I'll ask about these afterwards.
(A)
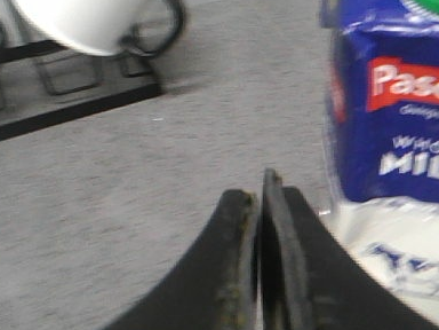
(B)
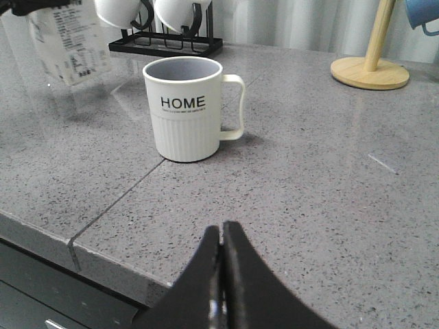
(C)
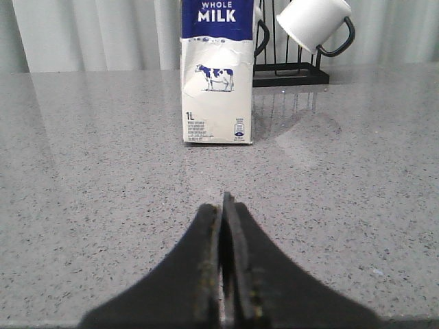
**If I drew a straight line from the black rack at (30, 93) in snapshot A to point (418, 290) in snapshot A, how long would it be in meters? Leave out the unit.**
0.386

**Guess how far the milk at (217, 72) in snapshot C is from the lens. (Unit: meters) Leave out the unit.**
0.334

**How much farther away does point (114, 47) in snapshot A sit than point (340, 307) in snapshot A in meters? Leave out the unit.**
0.370

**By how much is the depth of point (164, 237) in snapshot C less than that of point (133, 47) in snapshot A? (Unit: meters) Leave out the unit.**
0.210

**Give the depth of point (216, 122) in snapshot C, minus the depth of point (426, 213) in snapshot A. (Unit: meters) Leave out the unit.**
0.140

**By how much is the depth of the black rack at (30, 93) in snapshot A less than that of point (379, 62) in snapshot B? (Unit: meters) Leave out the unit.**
0.105

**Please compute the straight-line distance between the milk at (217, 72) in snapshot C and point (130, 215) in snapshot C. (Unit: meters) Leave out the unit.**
0.161

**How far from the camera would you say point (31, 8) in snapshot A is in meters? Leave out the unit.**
0.406

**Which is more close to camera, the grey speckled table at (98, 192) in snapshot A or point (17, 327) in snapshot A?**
point (17, 327) in snapshot A

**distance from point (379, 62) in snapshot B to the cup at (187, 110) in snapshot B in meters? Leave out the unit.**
0.443

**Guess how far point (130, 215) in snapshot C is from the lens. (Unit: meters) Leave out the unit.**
0.261

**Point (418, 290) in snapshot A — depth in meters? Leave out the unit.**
0.245

